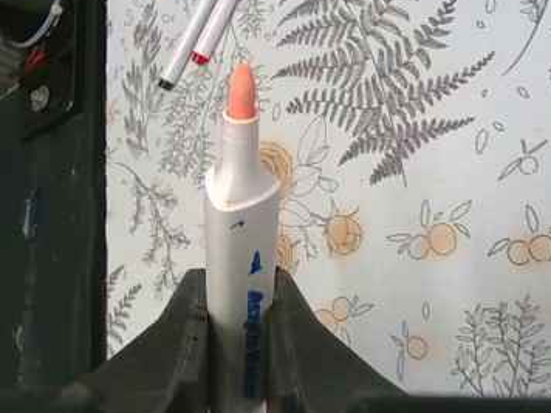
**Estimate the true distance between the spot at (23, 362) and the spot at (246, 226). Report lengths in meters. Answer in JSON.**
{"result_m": 0.33}

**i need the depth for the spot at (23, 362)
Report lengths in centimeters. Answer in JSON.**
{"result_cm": 37}

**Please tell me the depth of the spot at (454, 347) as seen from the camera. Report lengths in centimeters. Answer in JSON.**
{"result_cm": 23}

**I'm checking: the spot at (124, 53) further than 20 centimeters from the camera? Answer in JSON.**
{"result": true}

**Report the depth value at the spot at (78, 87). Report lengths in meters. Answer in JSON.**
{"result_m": 0.42}

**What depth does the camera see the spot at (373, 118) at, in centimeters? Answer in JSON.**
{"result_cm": 27}

